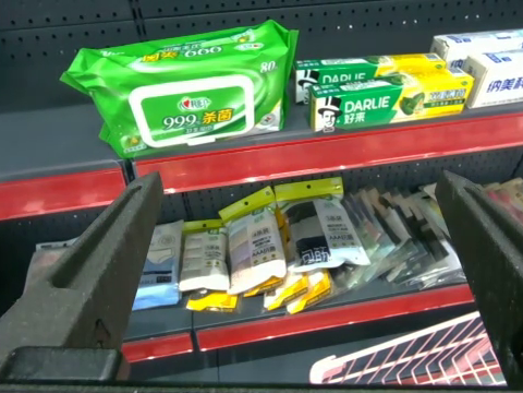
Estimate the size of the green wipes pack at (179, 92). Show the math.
Real size ≈ 18.9 cm
Opposite edges: (95, 105), (287, 76)
Size in pixels = √((287 − 95)² + (105 − 76)²) = 194 px
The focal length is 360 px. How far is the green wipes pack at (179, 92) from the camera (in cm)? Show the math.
Depth = focal length × real size / size in pixels = 360 × 18.9 / 194 = 35.1 cm
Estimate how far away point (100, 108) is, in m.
0.34
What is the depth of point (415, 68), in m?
0.43
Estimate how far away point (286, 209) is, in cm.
91.2
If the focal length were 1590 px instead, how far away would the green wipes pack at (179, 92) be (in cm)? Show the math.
Depth = focal length × real size / size in pixels = 1590 × 18.9 / 194 = 154.9 cm
